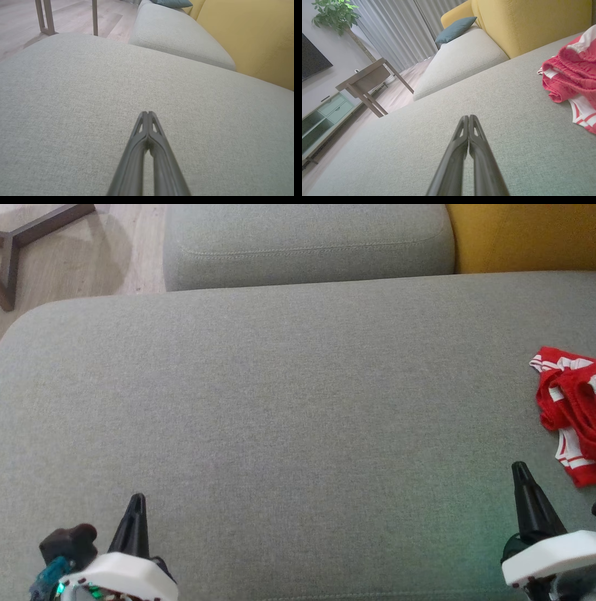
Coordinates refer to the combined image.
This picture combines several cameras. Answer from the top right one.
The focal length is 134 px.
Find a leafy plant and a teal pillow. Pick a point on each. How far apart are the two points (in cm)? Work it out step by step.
Leafy plant: at (336, 13), depth ≈ 241.4 cm
Teal pillow: at (455, 30), depth ≈ 156.2 cm
Gap in the image plane ≈ 255.8 cm
Depth gap = 241.4 − 156.2 = 85.2 cm
Total distance = √(gap in the image plane² + depth gap²) = √(255.8² + 85.2²) = 269.6 cm
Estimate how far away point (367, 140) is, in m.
0.443
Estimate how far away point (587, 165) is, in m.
0.147
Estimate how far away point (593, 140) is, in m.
0.160
